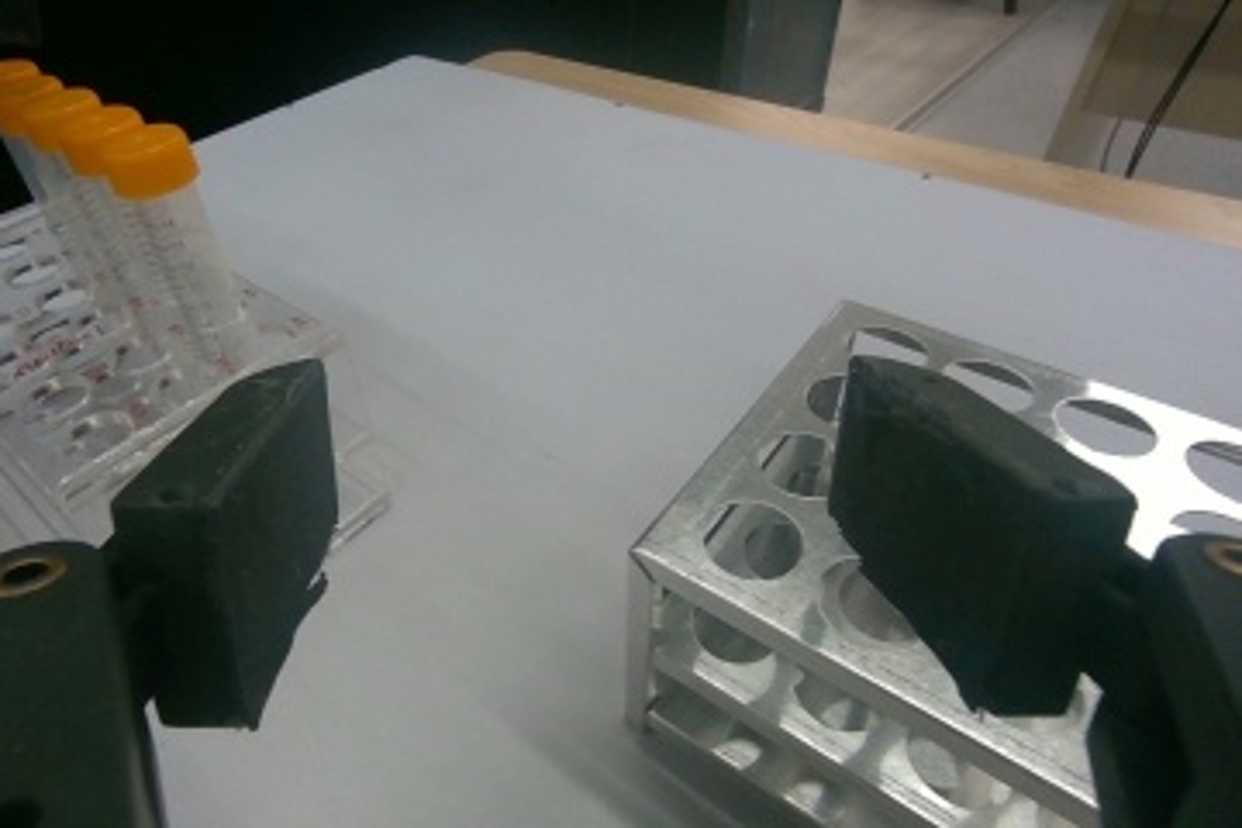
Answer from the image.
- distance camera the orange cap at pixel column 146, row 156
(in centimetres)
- It's roughly 17.7 centimetres from the lens.
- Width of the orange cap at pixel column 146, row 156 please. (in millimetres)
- Around 20 millimetres, I'd say.
